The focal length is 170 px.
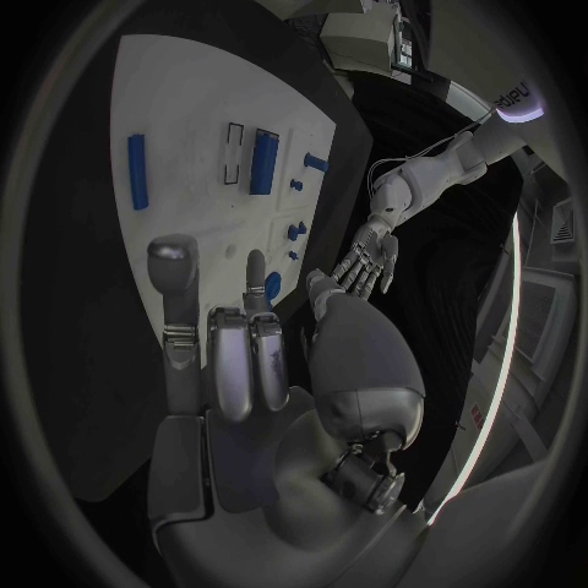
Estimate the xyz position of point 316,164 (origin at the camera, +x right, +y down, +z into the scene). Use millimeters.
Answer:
(46, -177, 250)

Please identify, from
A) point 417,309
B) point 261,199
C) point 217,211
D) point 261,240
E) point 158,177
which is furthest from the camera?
point 417,309

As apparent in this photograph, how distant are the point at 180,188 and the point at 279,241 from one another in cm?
21.0

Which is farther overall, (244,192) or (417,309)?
(417,309)

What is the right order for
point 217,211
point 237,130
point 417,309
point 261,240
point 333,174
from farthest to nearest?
point 417,309 > point 333,174 > point 261,240 > point 217,211 > point 237,130

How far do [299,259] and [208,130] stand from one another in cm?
34.0

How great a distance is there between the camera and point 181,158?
0.118m

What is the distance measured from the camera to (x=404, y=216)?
1.112ft

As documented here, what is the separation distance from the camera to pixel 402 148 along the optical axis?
94.8cm

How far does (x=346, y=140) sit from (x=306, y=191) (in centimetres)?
20.0

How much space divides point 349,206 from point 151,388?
2.462 feet

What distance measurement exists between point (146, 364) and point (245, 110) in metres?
0.298

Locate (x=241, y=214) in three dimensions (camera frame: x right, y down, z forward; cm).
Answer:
(-6.7, -8.8, 21.7)

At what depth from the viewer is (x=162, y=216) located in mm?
128

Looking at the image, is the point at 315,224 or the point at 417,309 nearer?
the point at 315,224

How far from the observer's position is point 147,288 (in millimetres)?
135

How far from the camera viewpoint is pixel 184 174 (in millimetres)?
128

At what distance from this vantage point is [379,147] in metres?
1.035

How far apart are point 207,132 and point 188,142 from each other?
0.89 inches

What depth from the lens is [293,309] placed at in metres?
0.601

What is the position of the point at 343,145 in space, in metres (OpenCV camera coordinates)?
(0.141, -0.312, 0.357)

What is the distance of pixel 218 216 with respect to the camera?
0.187m

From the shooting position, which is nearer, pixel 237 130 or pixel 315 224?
pixel 237 130
